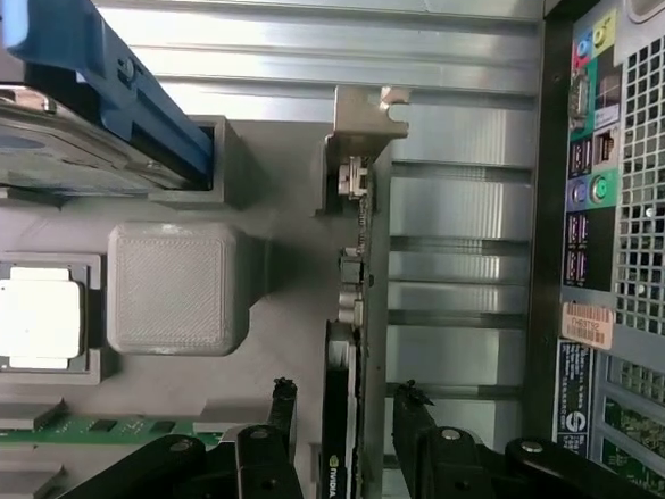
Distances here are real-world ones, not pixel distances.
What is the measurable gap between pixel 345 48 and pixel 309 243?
0.107 metres

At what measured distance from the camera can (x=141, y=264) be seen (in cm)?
9.3

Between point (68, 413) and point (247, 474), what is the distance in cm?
19.3

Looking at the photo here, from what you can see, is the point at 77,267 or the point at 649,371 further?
the point at 77,267

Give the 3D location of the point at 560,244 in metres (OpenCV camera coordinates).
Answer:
(0.116, -0.002, 0.228)

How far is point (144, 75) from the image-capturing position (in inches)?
4.82

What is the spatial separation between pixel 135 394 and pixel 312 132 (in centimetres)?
16.6

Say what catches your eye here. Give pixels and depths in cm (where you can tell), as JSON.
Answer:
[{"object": "gpu", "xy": [363, 243]}, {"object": "tray", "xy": [282, 210], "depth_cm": 23.4}]

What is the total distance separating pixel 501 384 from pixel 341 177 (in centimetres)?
15.1

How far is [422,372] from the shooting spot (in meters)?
0.243

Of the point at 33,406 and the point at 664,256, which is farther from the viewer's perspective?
the point at 33,406

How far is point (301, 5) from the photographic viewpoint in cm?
24.1

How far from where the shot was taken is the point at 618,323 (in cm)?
18.6

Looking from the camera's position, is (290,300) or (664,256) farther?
(290,300)

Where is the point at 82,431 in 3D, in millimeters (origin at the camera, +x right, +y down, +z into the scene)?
(-121, 88, 211)

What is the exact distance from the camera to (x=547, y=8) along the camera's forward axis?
8.89 inches

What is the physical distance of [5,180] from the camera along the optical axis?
0.177 metres

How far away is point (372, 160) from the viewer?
0.154m
